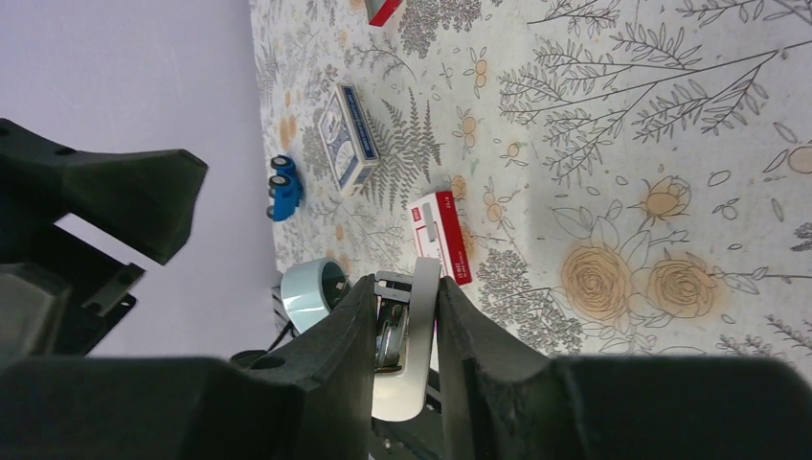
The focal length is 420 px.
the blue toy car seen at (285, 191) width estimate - 4.3 cm.
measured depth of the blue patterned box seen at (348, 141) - 38.5 cm.
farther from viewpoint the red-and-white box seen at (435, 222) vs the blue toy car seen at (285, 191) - The blue toy car.
